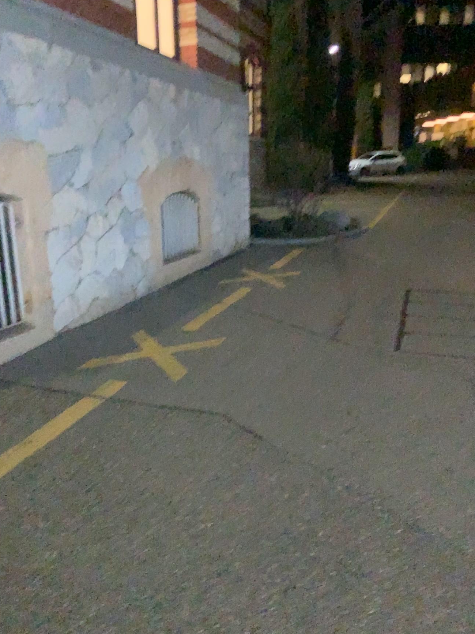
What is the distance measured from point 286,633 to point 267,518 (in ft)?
2.00

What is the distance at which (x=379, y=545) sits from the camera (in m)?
2.31

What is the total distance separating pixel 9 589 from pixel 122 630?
465 mm

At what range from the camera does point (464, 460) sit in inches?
114

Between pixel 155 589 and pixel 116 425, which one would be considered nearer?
pixel 155 589

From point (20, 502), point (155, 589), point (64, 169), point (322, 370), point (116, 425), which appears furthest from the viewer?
point (64, 169)

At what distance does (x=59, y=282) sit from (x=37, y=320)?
40 centimetres

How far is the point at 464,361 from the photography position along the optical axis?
424cm

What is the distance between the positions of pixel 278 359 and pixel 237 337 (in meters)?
0.55

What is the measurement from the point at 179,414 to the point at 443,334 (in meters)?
2.45

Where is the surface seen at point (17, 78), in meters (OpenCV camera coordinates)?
(-1.59, -1.73, 4.17)

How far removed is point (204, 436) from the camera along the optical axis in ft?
10.5

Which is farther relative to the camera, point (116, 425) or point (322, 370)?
point (322, 370)

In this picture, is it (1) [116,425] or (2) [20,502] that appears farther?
(1) [116,425]

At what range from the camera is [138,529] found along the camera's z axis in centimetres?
240

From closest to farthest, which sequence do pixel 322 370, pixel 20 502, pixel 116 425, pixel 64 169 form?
pixel 20 502
pixel 116 425
pixel 322 370
pixel 64 169

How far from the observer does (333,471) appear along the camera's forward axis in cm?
284

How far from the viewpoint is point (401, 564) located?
86.6 inches

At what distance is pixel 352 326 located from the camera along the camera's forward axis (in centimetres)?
500

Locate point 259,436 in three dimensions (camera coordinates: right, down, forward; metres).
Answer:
(0.12, 0.66, 3.20)

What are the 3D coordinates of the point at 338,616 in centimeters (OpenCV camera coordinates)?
(34, 101, 195)

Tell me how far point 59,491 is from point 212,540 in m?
0.80

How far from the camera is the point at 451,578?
212 centimetres
